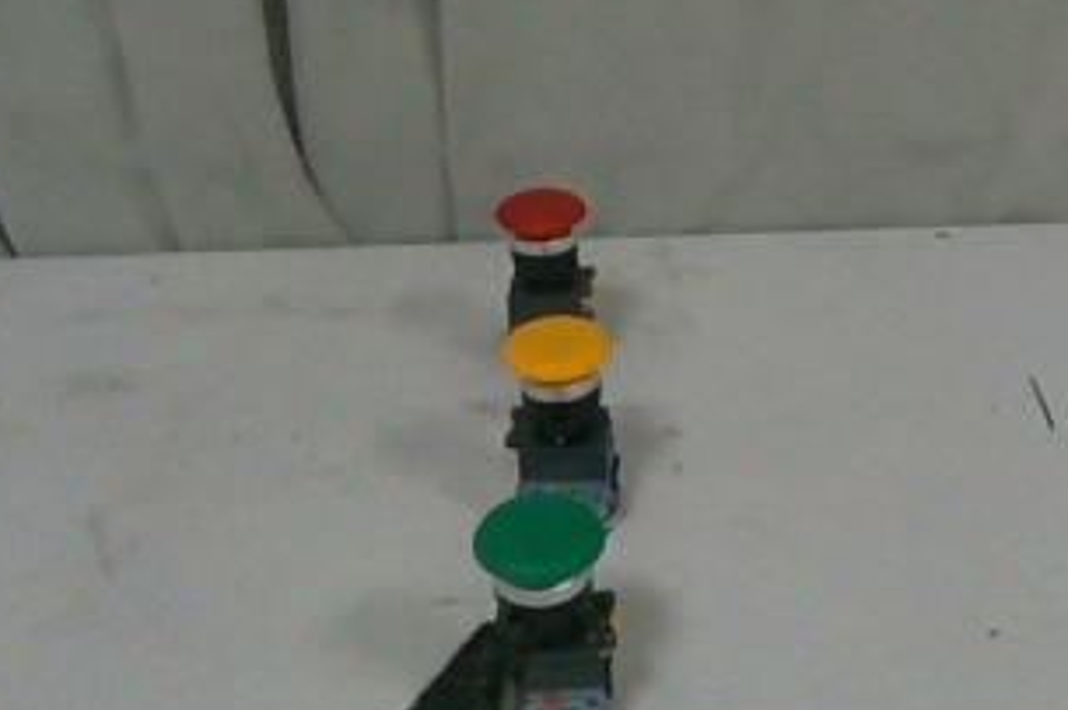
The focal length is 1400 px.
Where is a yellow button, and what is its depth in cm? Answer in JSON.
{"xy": [558, 355], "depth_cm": 48.5}
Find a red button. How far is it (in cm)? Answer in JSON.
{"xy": [537, 215], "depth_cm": 58.3}
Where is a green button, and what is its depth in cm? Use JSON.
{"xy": [537, 543], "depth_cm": 40.0}
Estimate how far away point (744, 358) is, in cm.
62.1
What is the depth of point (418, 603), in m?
0.491
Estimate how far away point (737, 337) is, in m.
0.636
